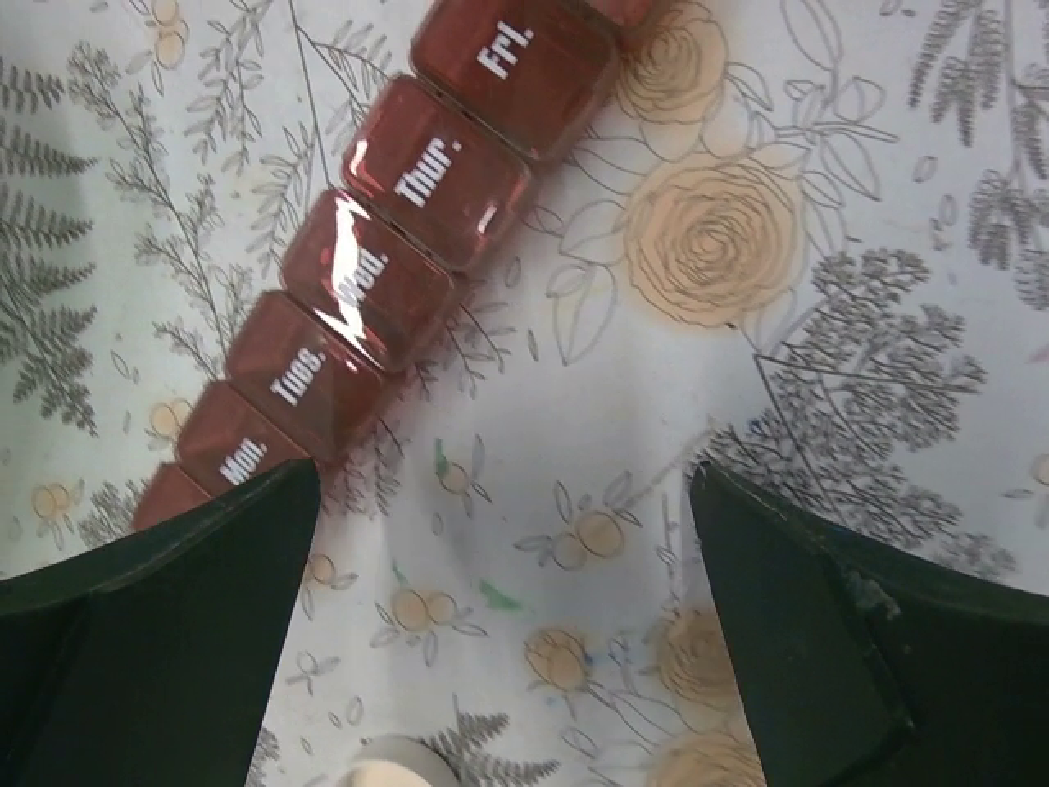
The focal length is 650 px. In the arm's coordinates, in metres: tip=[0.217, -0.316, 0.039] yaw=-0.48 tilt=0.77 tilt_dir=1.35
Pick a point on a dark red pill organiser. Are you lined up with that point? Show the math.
Dark red pill organiser: at (387, 271)
Going straight down, the gripper lands at: (525, 458)
Error right in the image ≈ -0.027 m
Error up in the image ≈ 0.047 m
Image right, in the arm's axes = (cos(yaw), sin(yaw)) = (cos(-0.48), sin(-0.48)) = (0.887, -0.462)
Image up, in the arm's axes = (-sin(yaw), cos(yaw)) = (0.462, 0.887)
Move = error right * image right + error up * image up = -0.027 * (0.887, -0.462) + 0.047 * (0.462, 0.887) = (-0.002, 0.054) m
Goal = tip + move = (0.217, -0.316) + (-0.002, 0.054) = (0.215, -0.262) m
Length of the move = sqrt((-0.002)^2 + 0.054^2) = 0.054 m
Lined up (within 0.02 m)? 0.054 >= 0.02, so no
